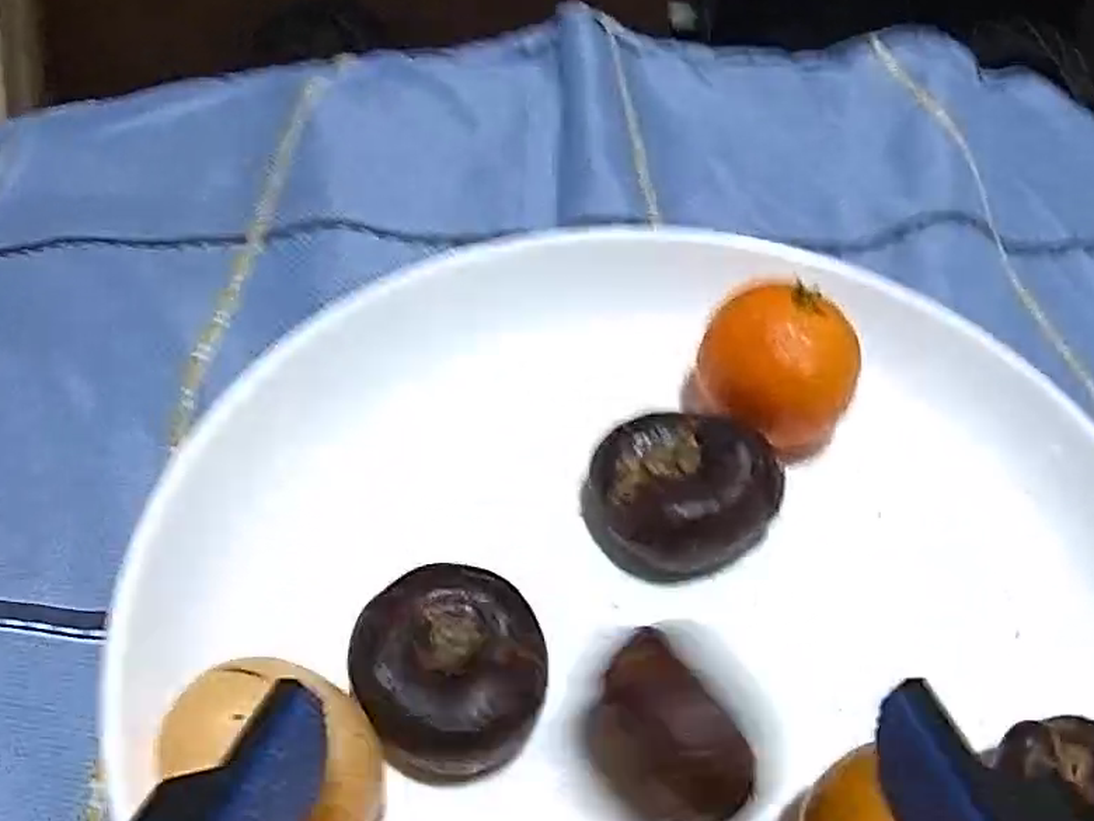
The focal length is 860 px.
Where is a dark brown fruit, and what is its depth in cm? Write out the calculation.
Position in the image: (685, 493)
Edge pixels: (584, 489), (781, 506)
Size in pixels = sqrt((781 - 584)^2 + (506 - 489)^2) = 198 px
Real size: about 4.7 cm
Distance from the camera = focal length * real size / size in pixels = 860 * 4.7 / 198 = 20.4 cm
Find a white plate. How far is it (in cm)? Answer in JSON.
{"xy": [974, 543], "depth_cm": 22.2}
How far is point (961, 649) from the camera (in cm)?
20.1
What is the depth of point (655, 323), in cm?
24.8
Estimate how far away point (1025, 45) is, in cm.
100.9
